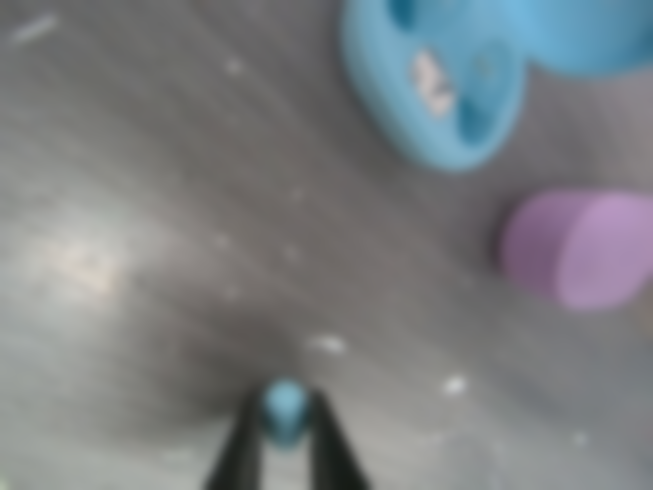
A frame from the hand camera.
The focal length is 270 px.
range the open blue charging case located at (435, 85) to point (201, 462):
13.4 cm
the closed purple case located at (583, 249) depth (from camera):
10.8 cm
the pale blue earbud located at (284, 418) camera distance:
8.4 cm
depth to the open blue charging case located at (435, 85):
7.7 cm
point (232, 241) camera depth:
7.9 cm
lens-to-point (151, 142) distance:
6.4 cm
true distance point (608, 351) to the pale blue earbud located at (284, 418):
20.6 cm
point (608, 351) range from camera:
18.6 cm
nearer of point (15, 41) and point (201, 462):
point (15, 41)
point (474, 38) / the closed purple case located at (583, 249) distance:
7.8 cm
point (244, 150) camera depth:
7.4 cm
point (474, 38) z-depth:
7.8 cm
